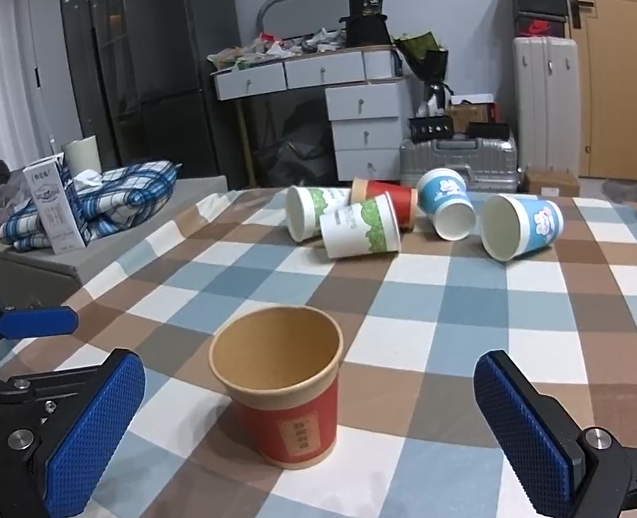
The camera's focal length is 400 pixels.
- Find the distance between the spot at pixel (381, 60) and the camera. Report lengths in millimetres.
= 1632
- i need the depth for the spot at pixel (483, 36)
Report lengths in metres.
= 1.709
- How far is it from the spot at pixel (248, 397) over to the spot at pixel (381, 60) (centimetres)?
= 177.3
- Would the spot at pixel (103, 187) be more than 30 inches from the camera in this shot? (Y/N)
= N
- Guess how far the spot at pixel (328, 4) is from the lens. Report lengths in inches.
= 73.6
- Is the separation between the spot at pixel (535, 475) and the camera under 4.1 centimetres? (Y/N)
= N
